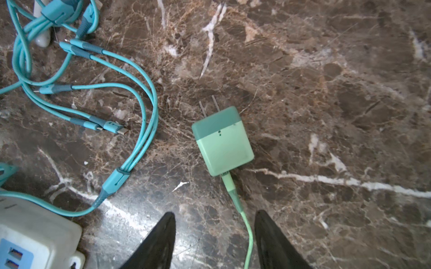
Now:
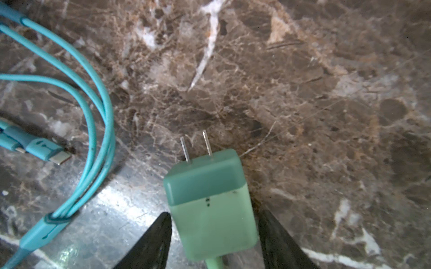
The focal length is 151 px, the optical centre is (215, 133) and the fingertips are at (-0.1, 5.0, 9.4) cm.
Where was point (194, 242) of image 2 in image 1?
[214, 159]
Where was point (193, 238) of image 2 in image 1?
[213, 157]
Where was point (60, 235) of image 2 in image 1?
[122, 187]
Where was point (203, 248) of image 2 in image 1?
[219, 163]
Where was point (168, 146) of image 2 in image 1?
[190, 115]
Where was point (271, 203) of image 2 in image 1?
[263, 144]
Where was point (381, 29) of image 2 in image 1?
[314, 23]
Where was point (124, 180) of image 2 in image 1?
[163, 142]
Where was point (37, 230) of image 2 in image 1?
[113, 177]
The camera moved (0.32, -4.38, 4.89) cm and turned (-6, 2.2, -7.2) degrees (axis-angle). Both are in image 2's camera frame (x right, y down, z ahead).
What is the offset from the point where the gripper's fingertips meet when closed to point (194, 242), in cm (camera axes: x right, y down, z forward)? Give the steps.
In image 1: (214, 159)
Lens distortion: small
With the camera's turn undone = (214, 159) rotated by (6, -2.2, 7.2) degrees = (206, 142)
Parallax in y = 142 - 242 = -100 px
Pixels from centre = 142 - 133 = 9 px
Depth = (focal length * move down - pixels from centre * move ahead) / parallax = (151 * (-4.38) - 9 * 4.89) / (-100) = (-661.38 - 44.01) / (-100) = -705.39 / (-100) = 7.1 cm
Right of the camera ≈ -1.0 cm
Down from the camera ≈ 4.8 cm
From the fingertips = (right, down, depth) - fingertips = (-1.0, 4.8, 7.1) - (-0.1, 5.0, 9.4) = (-0.9, -0.2, -2.3) cm
If I closed now, would that point be between the fingertips? maybe
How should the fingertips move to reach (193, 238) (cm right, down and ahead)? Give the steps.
In image 1: (213, 157)
Lens distortion: small
With the camera's turn undone = (213, 157) rotated by (6, -2.2, 7.2) degrees = (205, 140)
Parallax in y = 140 - 238 = -98 px
Pixels from centre = 140 - 133 = 7 px
Depth = (focal length * move down - pixels from centre * move ahead) / parallax = (151 * (-4.38) - 7 * 4.89) / (-98) = (-661.38 - 34.23) / (-98) = -695.61 / (-98) = 7.1 cm
Right of the camera ≈ -1.0 cm
Down from the camera ≈ 4.6 cm
From the fingertips = (right, down, depth) - fingertips = (-1.0, 4.6, 7.1) - (-0.1, 5.0, 9.4) = (-0.9, -0.4, -2.3) cm
If I closed now, would that point be between the fingertips? maybe
